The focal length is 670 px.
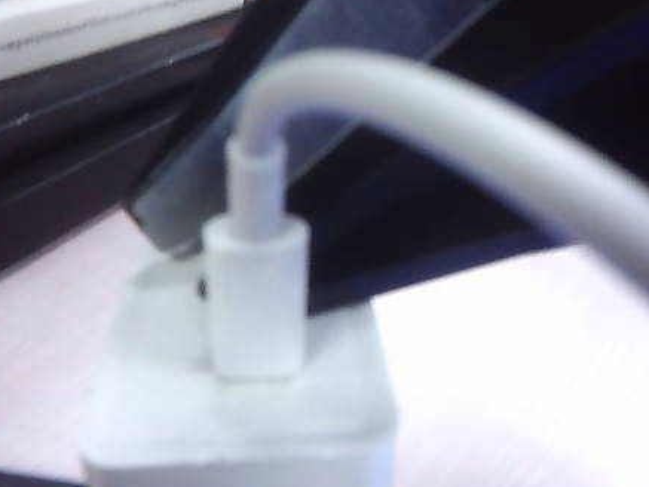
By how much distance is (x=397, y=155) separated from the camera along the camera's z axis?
0.078 metres

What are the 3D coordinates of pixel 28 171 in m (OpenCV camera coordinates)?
(-0.102, -0.025, 0.235)

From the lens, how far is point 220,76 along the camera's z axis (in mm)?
94

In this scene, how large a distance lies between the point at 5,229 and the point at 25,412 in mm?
63

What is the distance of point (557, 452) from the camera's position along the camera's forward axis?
0.246 meters

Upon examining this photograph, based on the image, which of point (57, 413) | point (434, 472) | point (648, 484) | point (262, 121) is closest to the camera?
point (262, 121)

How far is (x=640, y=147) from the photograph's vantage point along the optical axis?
3.30 inches

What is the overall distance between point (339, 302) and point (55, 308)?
0.167 metres

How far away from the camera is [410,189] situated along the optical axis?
8.4 centimetres

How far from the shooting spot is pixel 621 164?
0.085 meters

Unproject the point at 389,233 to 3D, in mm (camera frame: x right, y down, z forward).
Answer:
(8, -1, 87)

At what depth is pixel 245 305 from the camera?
76mm

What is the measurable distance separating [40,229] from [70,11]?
0.081m

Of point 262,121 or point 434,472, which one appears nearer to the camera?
point 262,121

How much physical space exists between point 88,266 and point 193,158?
17.0 centimetres

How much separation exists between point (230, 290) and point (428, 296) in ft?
0.744

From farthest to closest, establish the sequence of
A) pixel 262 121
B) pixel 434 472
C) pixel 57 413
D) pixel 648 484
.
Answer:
1. pixel 648 484
2. pixel 434 472
3. pixel 57 413
4. pixel 262 121

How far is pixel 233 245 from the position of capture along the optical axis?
0.073 m

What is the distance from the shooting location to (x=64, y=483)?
6.05 inches

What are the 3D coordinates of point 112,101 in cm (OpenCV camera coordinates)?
(-8.3, -5.5, 26.5)

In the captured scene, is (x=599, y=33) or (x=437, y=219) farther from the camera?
(x=437, y=219)

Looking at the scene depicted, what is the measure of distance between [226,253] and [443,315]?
0.740ft

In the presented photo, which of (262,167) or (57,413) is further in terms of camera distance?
(57,413)
